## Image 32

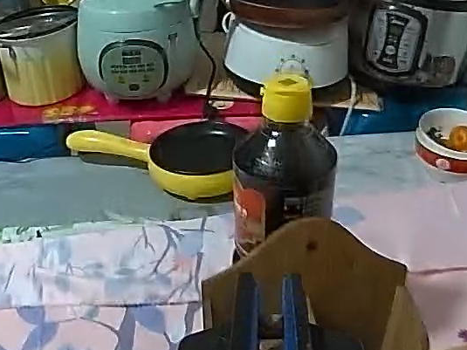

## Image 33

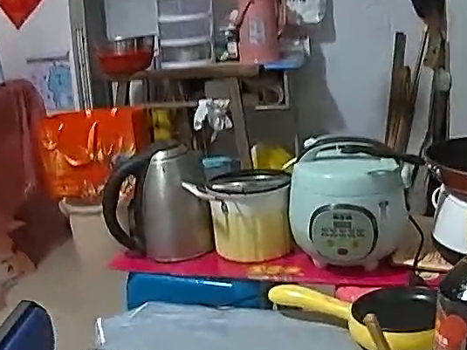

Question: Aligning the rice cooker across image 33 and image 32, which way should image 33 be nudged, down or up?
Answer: up

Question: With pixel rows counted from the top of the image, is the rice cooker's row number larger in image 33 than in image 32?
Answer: yes

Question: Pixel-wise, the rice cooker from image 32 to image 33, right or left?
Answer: right

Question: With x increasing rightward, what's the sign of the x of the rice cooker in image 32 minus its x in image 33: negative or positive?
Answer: negative

